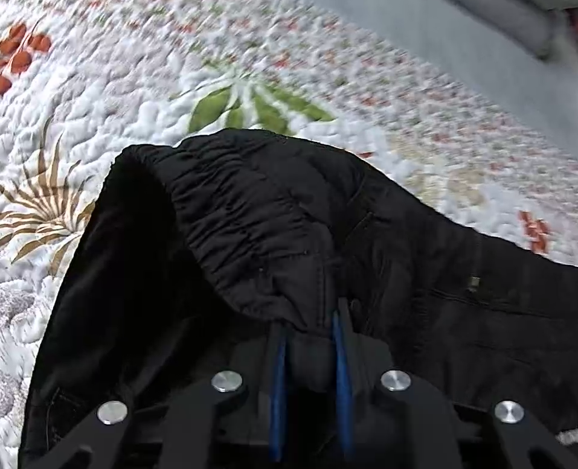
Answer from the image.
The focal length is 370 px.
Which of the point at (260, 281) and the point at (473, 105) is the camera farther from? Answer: The point at (473, 105).
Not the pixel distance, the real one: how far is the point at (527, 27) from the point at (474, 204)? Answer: About 52.0 centimetres.
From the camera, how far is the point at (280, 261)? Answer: About 12.0 centimetres.
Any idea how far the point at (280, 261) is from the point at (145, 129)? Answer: About 21.4 centimetres.
